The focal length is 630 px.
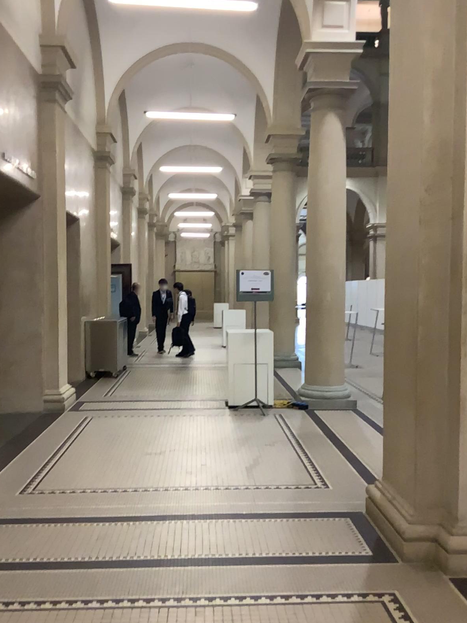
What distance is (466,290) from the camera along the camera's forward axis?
350 centimetres

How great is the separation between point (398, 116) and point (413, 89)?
165 mm

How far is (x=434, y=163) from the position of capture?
363 cm

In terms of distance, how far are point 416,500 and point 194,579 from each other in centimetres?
137

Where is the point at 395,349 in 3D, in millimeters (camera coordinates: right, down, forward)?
(969, 228, 3755)

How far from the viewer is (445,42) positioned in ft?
11.6

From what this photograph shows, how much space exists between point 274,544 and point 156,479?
4.59ft

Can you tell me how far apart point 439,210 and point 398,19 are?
46.6 inches

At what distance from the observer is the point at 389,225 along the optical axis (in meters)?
3.79

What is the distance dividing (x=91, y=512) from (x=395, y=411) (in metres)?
2.16

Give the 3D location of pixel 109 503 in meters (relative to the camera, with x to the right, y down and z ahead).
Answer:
(-0.88, 1.36, 4.46)

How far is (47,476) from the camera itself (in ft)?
16.3

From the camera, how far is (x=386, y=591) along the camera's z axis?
3.21 metres

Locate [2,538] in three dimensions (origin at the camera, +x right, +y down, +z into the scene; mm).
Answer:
(-1420, 1399, 3852)

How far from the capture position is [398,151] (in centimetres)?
369

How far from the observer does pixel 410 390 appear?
3737mm

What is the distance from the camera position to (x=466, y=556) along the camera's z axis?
3.44 m
